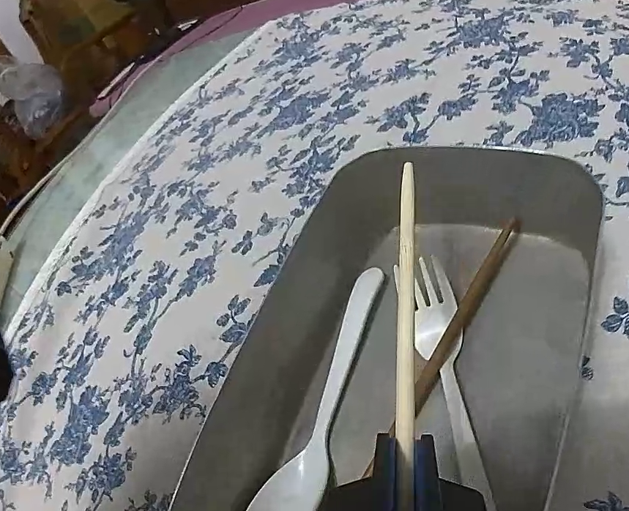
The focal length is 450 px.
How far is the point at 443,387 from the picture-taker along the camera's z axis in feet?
0.581

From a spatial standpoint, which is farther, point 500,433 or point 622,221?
point 622,221

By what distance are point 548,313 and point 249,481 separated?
0.151 m

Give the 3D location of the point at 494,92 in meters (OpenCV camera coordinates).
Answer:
(0.127, -0.128, 0.305)

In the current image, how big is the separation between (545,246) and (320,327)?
0.384 feet

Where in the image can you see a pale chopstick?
[406, 313]

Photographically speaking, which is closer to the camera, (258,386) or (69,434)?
(258,386)

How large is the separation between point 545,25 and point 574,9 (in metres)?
0.062

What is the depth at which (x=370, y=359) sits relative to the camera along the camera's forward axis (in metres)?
0.204

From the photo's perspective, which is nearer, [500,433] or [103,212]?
[500,433]

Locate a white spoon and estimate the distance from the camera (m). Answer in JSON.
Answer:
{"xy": [326, 422], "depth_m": 0.189}

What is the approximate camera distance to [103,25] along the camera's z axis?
4.769ft

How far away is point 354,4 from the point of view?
563 mm

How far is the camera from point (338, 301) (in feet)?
0.738

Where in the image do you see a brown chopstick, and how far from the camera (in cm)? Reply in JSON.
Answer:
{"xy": [471, 301], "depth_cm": 19.5}

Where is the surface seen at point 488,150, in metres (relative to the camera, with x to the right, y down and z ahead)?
(0.074, -0.049, 0.185)

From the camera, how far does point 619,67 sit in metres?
0.277

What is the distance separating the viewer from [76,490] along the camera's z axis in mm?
239

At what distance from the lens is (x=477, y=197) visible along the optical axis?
208mm

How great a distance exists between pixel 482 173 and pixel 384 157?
0.048 metres

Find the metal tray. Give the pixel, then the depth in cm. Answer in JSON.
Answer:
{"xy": [575, 313], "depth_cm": 17.3}
